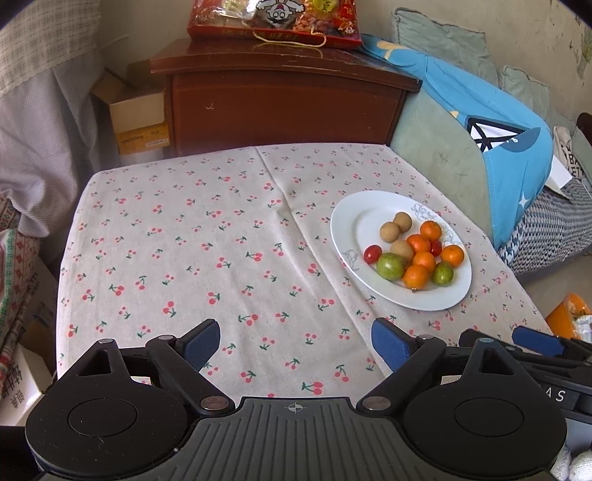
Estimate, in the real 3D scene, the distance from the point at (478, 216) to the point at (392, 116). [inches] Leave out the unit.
10.8
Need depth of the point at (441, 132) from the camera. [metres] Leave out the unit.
0.421
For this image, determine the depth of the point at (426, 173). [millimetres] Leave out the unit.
482
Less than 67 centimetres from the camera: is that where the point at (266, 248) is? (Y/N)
Y
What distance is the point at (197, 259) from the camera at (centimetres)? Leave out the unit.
28.4
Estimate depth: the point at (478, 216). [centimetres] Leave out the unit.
38.0
